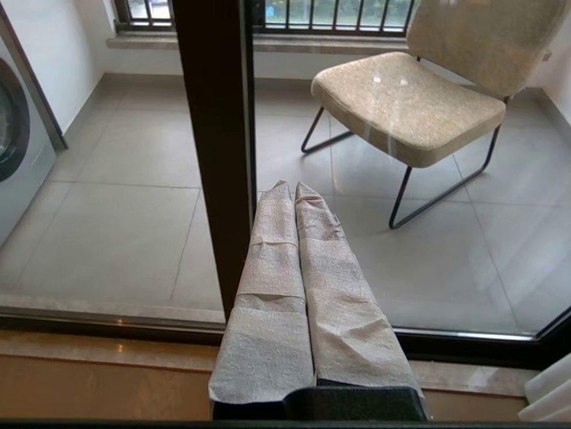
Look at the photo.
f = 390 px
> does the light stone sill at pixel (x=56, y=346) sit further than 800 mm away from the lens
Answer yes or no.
Yes.
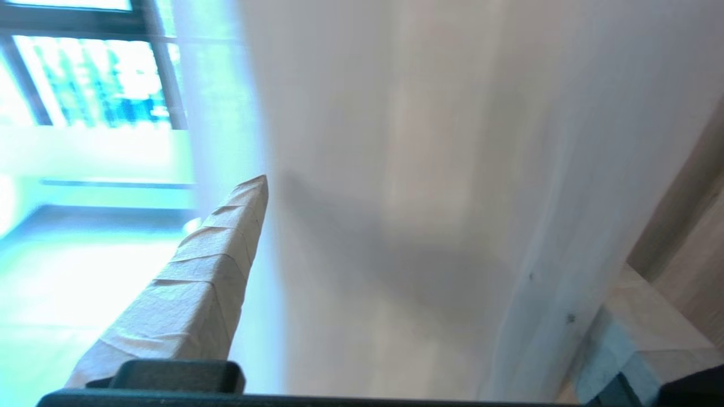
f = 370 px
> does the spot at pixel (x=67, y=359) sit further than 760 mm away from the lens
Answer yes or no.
Yes.
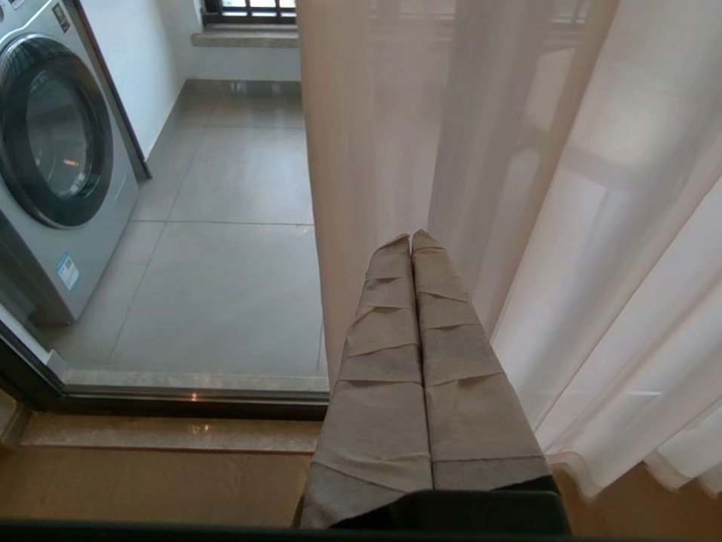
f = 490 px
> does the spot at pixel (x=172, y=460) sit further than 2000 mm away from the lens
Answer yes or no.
No.
